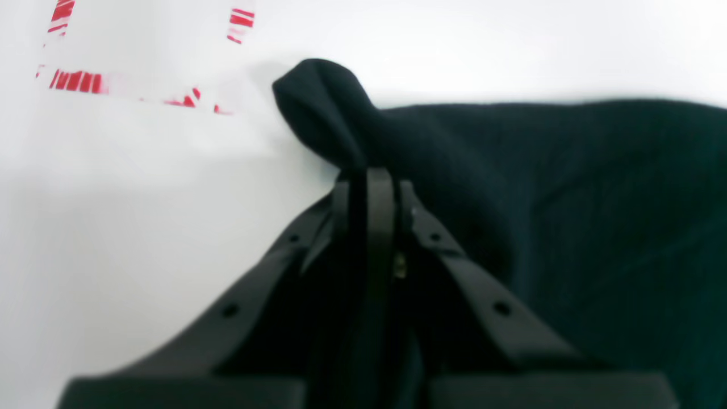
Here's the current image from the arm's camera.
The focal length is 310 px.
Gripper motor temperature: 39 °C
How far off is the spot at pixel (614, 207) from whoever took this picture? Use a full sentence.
The spot at pixel (614, 207) is at a depth of 129 mm.
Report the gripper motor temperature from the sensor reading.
39 °C
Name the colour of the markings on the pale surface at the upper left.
The markings are red.
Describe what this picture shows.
A dark gripper reaches in from the bottom edge over a piece of dark, crumpled fabric lying on a white surface with some red markings.
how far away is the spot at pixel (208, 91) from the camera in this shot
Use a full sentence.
The depth of the spot at pixel (208, 91) is 127 mm.
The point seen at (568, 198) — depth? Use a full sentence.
Relative to the camera, the point seen at (568, 198) sits at a depth of 127 mm.
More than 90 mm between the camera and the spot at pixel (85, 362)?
yep
